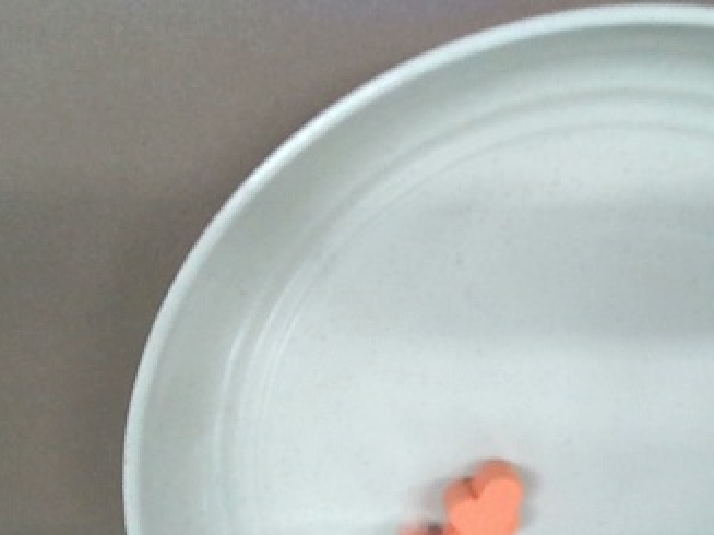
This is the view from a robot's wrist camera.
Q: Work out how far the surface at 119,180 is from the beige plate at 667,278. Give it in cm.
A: 11.3
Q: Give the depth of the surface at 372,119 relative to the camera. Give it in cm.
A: 15.0
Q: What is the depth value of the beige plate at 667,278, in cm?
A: 16.6
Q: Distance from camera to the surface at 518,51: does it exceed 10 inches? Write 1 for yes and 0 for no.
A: 0
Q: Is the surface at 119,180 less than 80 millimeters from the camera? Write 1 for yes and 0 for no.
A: 0
